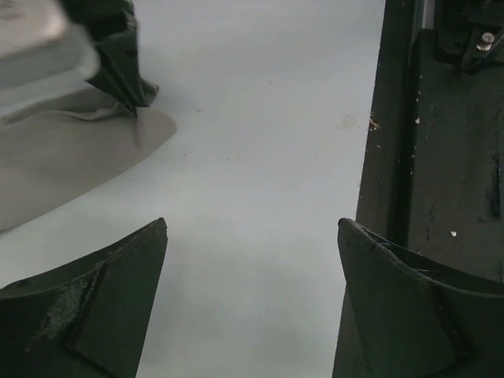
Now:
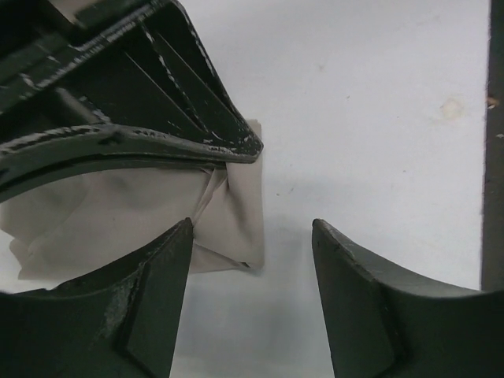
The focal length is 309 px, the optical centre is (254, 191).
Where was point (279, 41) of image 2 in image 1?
[243, 60]
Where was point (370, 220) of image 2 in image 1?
[289, 183]
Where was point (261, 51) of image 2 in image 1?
[229, 64]
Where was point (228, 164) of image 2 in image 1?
moved
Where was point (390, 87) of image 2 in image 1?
[312, 101]
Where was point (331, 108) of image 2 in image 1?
[273, 108]
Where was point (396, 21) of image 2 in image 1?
[322, 63]
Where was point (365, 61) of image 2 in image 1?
[298, 83]
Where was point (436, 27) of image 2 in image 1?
[345, 72]
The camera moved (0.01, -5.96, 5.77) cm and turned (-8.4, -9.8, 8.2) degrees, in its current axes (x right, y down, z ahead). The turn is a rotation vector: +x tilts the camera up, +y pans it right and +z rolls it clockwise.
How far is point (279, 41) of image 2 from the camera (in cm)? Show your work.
In image 1: (243, 60)
Lens distortion: small
With the camera's turn undone = (243, 60) rotated by (8.4, 9.8, -8.2) degrees = (274, 1)
Parallax in y = 1 - 41 = -40 px
Pixels from centre = 1 - 191 = -190 px
Depth = (focal length * move down - pixels from centre * move ahead) / parallax = (309 * (-5.96) - (-190) * 5.77) / (-40) = (-1841.64 - (-1096.3)) / (-40) = -745.34 / (-40) = 18.6 cm
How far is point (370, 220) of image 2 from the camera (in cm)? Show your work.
In image 1: (289, 183)
Lens distortion: small
With the camera's turn undone = (289, 183) rotated by (8.4, 9.8, -8.2) degrees = (340, 127)
Parallax in y = 127 - 220 = -93 px
Pixels from centre = 127 - 191 = -64 px
Depth = (focal length * move down - pixels from centre * move ahead) / parallax = (309 * (-5.96) - (-64) * 5.77) / (-93) = (-1841.64 - (-369.28)) / (-93) = -1472.36 / (-93) = 15.8 cm
